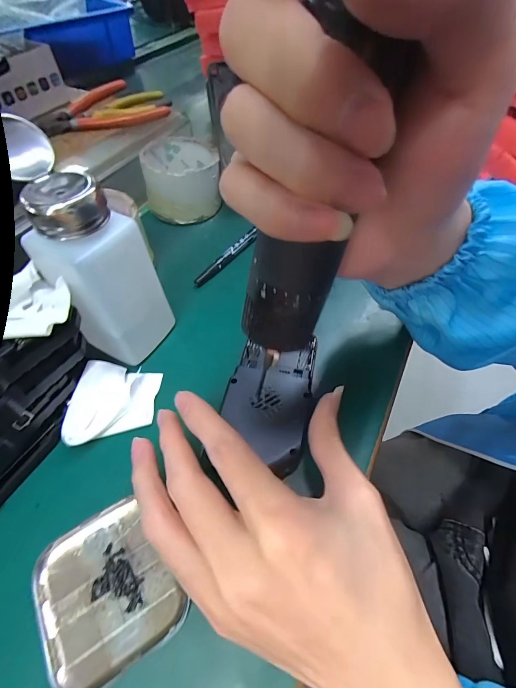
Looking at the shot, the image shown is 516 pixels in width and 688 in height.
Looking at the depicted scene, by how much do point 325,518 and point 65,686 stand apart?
14.3 centimetres

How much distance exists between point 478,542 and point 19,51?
69.1 cm

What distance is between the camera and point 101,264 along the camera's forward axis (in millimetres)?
188

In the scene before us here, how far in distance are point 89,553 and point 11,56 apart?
0.500 metres

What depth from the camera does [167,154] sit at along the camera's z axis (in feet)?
1.211

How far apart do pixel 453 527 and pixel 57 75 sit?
65.4 cm

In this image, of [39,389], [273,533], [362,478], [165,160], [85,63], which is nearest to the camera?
[273,533]

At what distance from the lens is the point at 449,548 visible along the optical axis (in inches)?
11.82

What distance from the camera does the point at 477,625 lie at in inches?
10.42

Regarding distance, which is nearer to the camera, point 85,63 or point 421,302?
point 421,302

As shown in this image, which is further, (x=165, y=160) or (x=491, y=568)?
(x=165, y=160)

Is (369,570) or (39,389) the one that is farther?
(39,389)

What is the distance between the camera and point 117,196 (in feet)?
0.947

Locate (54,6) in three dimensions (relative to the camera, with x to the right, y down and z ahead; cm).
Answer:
(-37.7, -62.7, 60.6)

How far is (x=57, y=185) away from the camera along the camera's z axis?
175 millimetres

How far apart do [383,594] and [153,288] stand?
21.3 cm

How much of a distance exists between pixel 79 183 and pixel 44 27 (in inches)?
26.18

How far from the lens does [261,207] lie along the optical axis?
0.344 feet

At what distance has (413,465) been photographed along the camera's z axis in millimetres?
395

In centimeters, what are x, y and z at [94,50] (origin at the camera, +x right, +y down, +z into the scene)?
(-31.5, -56.5, 62.8)

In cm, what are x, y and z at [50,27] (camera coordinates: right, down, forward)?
(-36.7, -55.7, 57.6)

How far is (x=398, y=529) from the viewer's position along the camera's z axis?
335mm

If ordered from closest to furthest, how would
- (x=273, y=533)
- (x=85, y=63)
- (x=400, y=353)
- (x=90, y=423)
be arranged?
1. (x=273, y=533)
2. (x=90, y=423)
3. (x=400, y=353)
4. (x=85, y=63)
